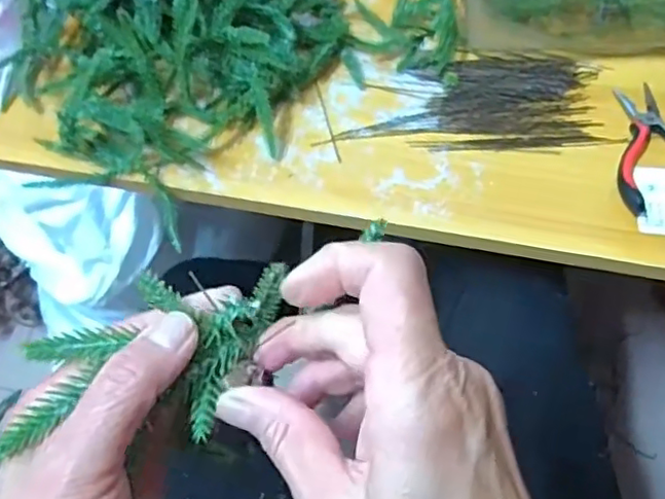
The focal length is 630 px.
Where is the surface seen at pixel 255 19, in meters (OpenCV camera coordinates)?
(-0.060, -0.180, 0.504)

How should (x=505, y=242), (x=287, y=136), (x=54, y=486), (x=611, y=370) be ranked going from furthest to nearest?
1. (x=611, y=370)
2. (x=287, y=136)
3. (x=505, y=242)
4. (x=54, y=486)

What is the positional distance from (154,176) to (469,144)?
0.239m

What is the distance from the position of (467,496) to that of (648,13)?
47.0 cm

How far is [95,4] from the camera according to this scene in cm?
50.3

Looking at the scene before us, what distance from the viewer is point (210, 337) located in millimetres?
223

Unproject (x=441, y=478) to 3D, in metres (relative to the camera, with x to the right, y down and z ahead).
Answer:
(0.029, 0.060, 0.163)

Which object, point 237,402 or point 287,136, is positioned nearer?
point 237,402

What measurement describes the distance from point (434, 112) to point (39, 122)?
1.069ft

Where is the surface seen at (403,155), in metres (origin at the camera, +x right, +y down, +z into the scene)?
(0.054, -0.071, 0.478)

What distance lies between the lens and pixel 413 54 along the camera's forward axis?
1.718 feet

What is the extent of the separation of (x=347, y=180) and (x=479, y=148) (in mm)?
104

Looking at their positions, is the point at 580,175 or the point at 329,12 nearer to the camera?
the point at 580,175

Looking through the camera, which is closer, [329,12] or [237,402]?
[237,402]

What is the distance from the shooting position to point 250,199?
470mm

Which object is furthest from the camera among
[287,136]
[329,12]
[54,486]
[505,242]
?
[329,12]

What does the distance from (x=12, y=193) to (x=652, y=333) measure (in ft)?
2.903

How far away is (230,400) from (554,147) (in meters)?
0.349

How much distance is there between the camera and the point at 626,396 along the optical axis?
86.9 centimetres

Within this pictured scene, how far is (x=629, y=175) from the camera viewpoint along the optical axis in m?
0.445

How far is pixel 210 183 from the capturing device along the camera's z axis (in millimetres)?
475

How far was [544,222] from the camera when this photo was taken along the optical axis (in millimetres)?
438

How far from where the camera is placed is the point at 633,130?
46.6 centimetres
